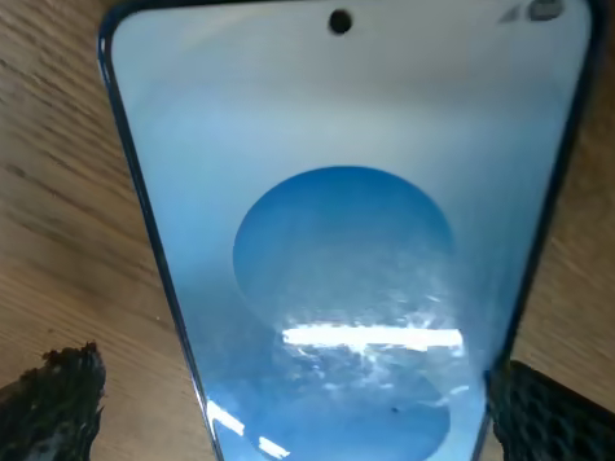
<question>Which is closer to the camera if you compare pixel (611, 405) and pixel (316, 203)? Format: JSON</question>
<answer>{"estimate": "pixel (316, 203)"}</answer>
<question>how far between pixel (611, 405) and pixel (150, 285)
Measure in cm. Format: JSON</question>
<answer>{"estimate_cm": 13.4}</answer>
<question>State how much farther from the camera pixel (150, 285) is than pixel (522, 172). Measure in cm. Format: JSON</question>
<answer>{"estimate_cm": 2.2}</answer>
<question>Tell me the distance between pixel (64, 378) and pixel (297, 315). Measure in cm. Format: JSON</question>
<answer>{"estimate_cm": 5.0}</answer>
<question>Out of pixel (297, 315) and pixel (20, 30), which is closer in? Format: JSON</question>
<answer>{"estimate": "pixel (20, 30)"}</answer>
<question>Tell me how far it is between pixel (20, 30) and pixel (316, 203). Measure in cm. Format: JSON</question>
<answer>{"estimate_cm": 6.1}</answer>
